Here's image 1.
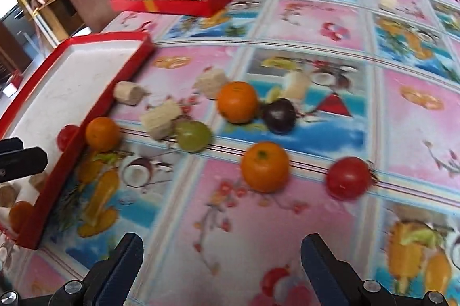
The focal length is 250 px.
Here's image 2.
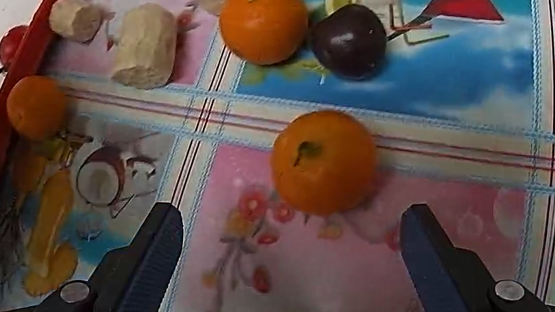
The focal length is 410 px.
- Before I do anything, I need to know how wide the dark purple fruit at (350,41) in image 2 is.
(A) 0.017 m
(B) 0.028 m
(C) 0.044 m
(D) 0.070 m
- B
